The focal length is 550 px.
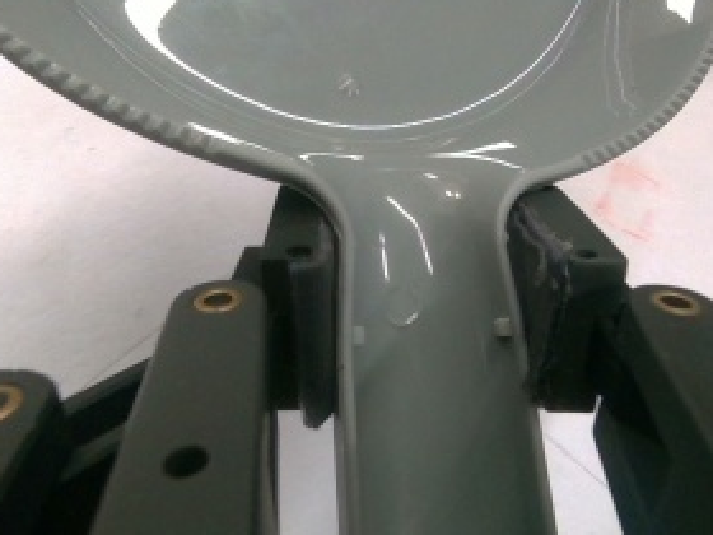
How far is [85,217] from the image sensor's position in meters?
0.216

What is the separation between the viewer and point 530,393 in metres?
0.084

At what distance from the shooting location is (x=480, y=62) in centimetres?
11.5

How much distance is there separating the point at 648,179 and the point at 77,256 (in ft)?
0.874

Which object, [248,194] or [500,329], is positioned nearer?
[500,329]

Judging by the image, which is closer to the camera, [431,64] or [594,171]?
[431,64]

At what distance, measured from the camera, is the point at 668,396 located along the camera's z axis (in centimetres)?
6.1

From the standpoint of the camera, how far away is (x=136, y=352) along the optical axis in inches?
7.54

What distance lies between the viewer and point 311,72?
0.361ft

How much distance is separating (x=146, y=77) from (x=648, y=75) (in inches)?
4.11

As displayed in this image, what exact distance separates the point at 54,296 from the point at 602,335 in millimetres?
185

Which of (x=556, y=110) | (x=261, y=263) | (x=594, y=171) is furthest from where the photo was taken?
(x=594, y=171)

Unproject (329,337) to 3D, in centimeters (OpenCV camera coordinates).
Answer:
(-0.4, 1.0, 8.2)

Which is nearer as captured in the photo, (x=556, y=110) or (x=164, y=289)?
(x=556, y=110)

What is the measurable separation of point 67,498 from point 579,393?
7.0cm

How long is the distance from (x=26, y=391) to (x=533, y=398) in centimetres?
6.8

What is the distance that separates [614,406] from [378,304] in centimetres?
3.8

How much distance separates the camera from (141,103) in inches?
3.42

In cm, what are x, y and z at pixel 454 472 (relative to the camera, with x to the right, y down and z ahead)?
(1.4, 2.9, 7.9)

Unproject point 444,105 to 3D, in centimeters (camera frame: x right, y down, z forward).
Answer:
(1.8, -3.2, 11.0)

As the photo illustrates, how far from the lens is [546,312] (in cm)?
8.1

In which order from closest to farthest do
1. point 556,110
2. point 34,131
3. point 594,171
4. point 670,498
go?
point 670,498 < point 556,110 < point 34,131 < point 594,171

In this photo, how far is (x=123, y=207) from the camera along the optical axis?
221 mm
